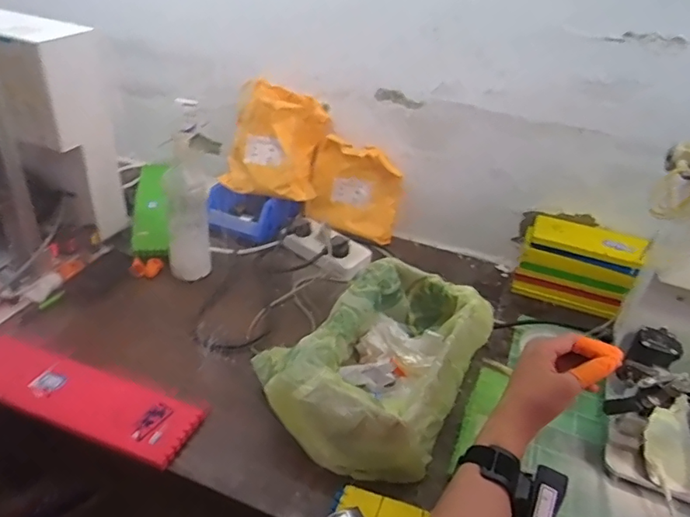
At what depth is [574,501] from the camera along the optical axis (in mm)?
575

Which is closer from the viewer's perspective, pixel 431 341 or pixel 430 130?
pixel 431 341

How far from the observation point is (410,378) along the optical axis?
0.65 metres

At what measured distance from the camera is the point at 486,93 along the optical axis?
867mm

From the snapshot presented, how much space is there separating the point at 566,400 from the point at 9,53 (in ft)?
2.51

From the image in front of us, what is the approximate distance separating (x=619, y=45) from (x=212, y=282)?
67.5 centimetres

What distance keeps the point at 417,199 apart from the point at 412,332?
297 millimetres

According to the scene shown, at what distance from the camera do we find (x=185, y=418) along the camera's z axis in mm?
620

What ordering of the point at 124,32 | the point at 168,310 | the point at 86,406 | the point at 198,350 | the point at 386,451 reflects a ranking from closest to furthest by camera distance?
the point at 386,451 → the point at 86,406 → the point at 198,350 → the point at 168,310 → the point at 124,32

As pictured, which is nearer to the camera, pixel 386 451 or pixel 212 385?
pixel 386 451

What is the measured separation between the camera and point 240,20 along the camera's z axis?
1049 millimetres

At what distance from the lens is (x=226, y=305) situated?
0.79m

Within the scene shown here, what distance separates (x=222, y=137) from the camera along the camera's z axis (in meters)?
1.04

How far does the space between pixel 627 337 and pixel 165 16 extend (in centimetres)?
101.7

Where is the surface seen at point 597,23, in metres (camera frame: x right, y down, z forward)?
(0.345, -0.321, 0.725)

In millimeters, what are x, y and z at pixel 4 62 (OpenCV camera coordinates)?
(-419, -241, 652)

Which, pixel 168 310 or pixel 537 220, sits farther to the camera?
pixel 537 220

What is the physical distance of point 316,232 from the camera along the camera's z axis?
91.7 cm

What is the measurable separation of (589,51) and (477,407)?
516 millimetres

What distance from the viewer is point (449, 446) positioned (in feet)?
2.01

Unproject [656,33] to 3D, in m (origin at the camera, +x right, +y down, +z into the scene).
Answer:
(0.406, -0.293, 0.691)

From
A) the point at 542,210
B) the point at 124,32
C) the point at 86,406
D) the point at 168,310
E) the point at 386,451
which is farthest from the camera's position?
the point at 124,32

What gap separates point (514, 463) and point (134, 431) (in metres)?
0.41
